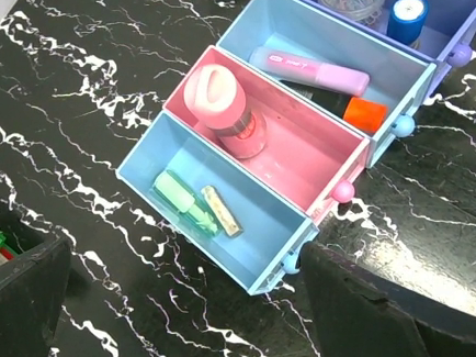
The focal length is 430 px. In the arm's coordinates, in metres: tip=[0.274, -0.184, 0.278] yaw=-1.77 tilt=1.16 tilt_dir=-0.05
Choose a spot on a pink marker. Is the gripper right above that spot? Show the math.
Pink marker: at (294, 68)
Where the gripper would land: (281, 288)
Offset right in the picture: about 0.026 m
Offset up in the picture: about 0.206 m
Picture right, in the arm's axes = (cos(yaw), sin(yaw)) = (cos(-1.77), sin(-1.77)) = (-0.198, -0.980)
Picture up, in the arm's axes = (-sin(yaw), cos(yaw)) = (0.980, -0.198)
Move = offset right * picture right + offset up * picture up = 0.026 * (-0.198, -0.980) + 0.206 * (0.980, -0.198) = (0.197, -0.066) m
Goal = tip + move = (0.274, -0.184) + (0.197, -0.066) = (0.471, -0.250) m
Distance to move = sqrt(0.197^2 + (-0.066)^2) = 0.208 m
Lined up (within 0.02 m)? 0.208 >= 0.02, so no
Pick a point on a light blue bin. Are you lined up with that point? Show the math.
Light blue bin: at (258, 256)
Where the gripper would land: (281, 288)
Offset right in the picture: about -0.020 m
Offset up in the picture: about 0.031 m
Picture right, in the arm's axes = (cos(yaw), sin(yaw)) = (cos(-1.77), sin(-1.77)) = (-0.198, -0.980)
Picture up, in the arm's axes = (-sin(yaw), cos(yaw)) = (0.980, -0.198)
Move = offset right * picture right + offset up * picture up = -0.020 * (-0.198, -0.980) + 0.031 * (0.980, -0.198) = (0.034, 0.013) m
Goal = tip + move = (0.274, -0.184) + (0.034, 0.013) = (0.308, -0.171) m
Distance to move = sqrt(0.034^2 + 0.013^2) = 0.036 m
Lined up (within 0.02 m)? 0.036 >= 0.02, so no
